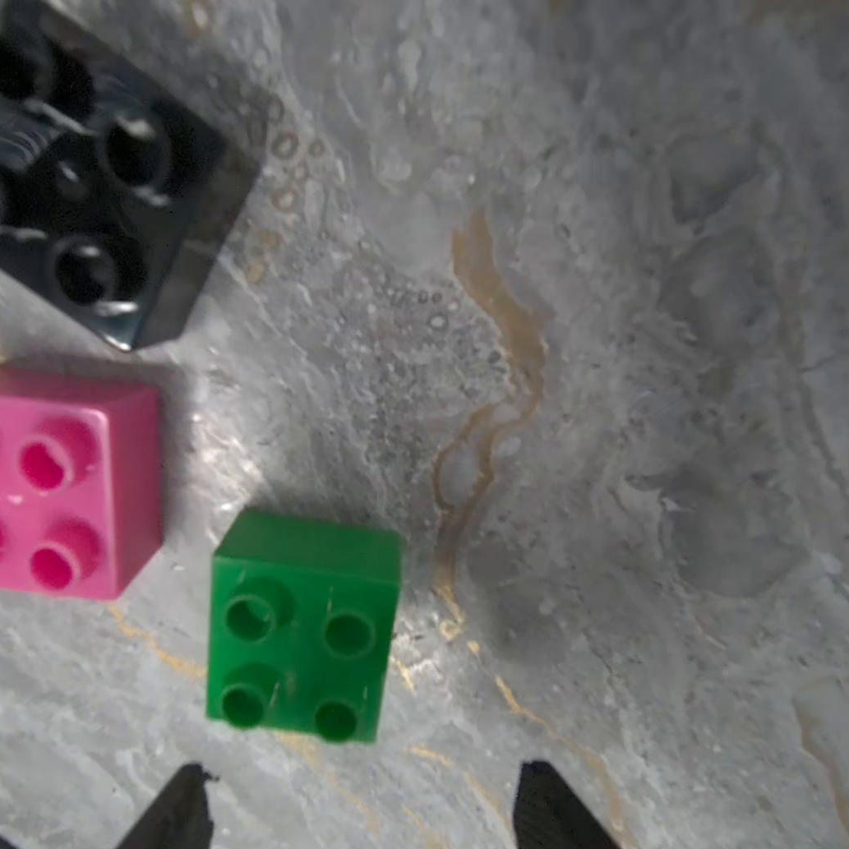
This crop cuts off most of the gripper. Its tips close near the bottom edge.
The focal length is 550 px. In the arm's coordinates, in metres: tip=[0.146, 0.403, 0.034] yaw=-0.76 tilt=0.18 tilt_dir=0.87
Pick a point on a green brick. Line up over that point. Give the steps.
Green brick: at (302, 577)
Where the gripper would land: (373, 696)
Offset right in the image ≈ -0.011 m
Offset up in the image ≈ 0.036 m
Image right, in the arm's axes = (cos(yaw), sin(yaw)) = (cos(-0.76), sin(-0.76)) = (0.725, -0.689)
Image up, in the arm's axes = (-sin(yaw), cos(yaw)) = (0.689, 0.725)
Move = offset right × image right + offset up × image up = -0.011 × (0.725, -0.689) + 0.036 × (0.689, 0.725) = (0.017, 0.034) m
New position = tip + move = (0.146, 0.403) + (0.017, 0.034) = (0.163, 0.437) m
Distance to move = √(0.017² + 0.034²) = 0.038 m
Lined up before the move (within 0.02 m)? 0.038 ≥ 0.02, so no
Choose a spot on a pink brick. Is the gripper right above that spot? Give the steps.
Pink brick: at (34, 457)
Where the gripper would land: (373, 696)
Offset right in the image ≈ -0.053 m
Offset up in the image ≈ 0.054 m
Image right, in the arm's axes = (cos(yaw), sin(yaw)) = (cos(-0.76), sin(-0.76)) = (0.725, -0.689)
Image up, in the arm's axes = (-sin(yaw), cos(yaw)) = (0.689, 0.725)
Move = offset right × image right + offset up × image up = -0.053 × (0.725, -0.689) + 0.054 × (0.689, 0.725) = (-0.001, 0.076) m
New position = tip + move = (0.146, 0.403) + (-0.001, 0.076) = (0.145, 0.479) m
Distance to move = √((-0.001)² + 0.076²) = 0.076 m
Lined up (within 0.02 m)? 0.076 ≥ 0.02, so no
